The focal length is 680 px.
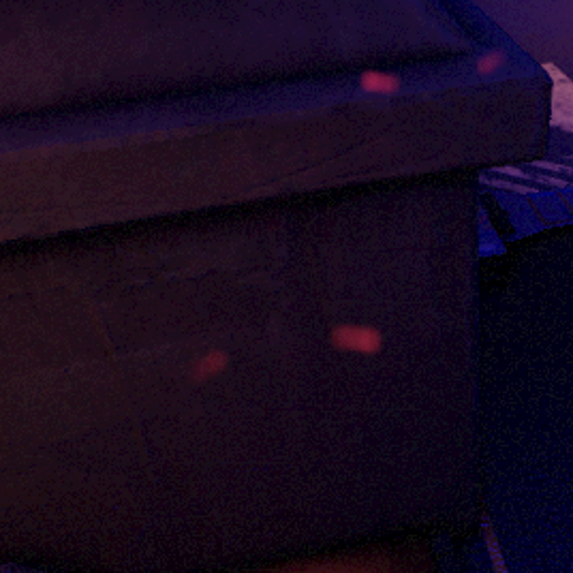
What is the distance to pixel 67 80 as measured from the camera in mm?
3306

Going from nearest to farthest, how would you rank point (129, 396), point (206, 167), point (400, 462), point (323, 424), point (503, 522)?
point (206, 167) < point (129, 396) < point (323, 424) < point (400, 462) < point (503, 522)

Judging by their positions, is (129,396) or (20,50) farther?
(129,396)

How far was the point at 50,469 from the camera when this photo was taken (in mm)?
4879

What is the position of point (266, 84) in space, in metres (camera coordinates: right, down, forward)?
(-0.09, -0.99, 3.23)

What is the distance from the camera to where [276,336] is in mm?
4308

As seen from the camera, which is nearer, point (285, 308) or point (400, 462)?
point (285, 308)

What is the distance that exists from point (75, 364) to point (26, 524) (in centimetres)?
154

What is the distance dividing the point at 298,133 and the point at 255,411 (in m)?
2.18

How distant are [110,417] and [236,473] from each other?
1003 millimetres

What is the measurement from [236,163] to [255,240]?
0.70 metres

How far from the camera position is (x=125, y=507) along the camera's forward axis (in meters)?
5.19

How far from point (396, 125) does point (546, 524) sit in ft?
13.6

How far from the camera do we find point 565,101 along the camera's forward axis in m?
11.5

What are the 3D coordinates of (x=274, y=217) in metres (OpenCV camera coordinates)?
(-0.05, -0.40, 3.76)

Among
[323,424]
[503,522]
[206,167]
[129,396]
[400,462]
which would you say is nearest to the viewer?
[206,167]

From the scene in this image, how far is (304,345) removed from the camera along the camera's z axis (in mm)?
4370

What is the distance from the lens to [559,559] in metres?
5.56

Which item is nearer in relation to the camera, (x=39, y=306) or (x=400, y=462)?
(x=39, y=306)

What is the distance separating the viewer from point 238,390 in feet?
15.0

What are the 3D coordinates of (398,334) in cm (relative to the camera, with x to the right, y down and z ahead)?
(73, 28, 437)

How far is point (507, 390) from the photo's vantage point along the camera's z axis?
6890 mm

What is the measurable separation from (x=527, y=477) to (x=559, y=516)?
0.42m
